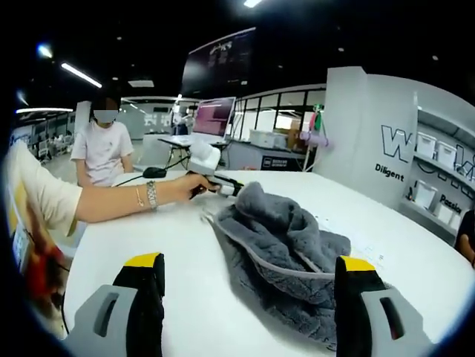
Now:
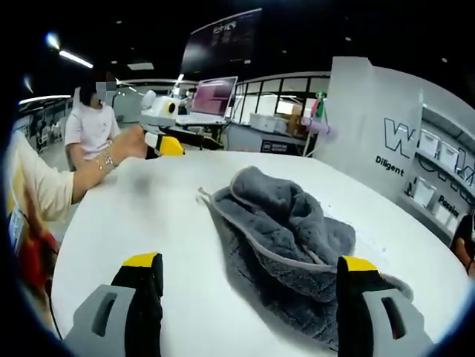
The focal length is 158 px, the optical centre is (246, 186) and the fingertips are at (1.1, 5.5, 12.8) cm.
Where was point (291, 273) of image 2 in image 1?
[285, 280]
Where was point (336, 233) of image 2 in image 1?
[331, 245]
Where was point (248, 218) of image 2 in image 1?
[248, 235]
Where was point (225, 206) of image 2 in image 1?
[227, 224]
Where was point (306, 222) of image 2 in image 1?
[302, 234]
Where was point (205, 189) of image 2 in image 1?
[208, 209]
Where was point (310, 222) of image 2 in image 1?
[306, 234]
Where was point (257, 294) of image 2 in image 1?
[257, 300]
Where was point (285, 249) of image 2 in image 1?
[280, 260]
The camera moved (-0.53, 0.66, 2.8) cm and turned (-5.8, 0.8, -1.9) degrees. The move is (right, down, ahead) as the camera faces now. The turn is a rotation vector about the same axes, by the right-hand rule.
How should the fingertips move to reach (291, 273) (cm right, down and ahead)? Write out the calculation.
Same point in image 1: (285, 280)
Lens distortion: too large to triangulate
Depth by eye ≈ 13.5 cm
Right of the camera ≈ 4.5 cm
Down from the camera ≈ 8.7 cm
From the fingertips = (right, down, depth) - fingertips = (4.5, 8.7, 13.5) - (1.1, 5.5, 12.8) = (3.4, 3.2, 0.7) cm
Between the fingers? no
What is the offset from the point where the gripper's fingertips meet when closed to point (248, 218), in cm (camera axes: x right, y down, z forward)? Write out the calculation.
Same point in image 1: (248, 235)
Lens distortion: small
Without the rotation = (248, 235) rotated by (5.8, -0.8, 1.9) degrees = (244, 218)
Shift in x = 244 - 248 = -4 px, too small to triangulate
Depth by eye ≈ 23.3 cm
Right of the camera = (x - centre x) * depth / focal length = (248 - 246) * 23.3 / 158 = 0.3 cm
Down from the camera = (y - centre y) * depth / focal length = (218 - 186) * 23.3 / 158 = 4.7 cm
From the fingertips = (right, down, depth) - fingertips = (0.3, 4.7, 23.3) - (1.1, 5.5, 12.8) = (-0.8, -0.8, 10.5) cm
Between the fingers? no
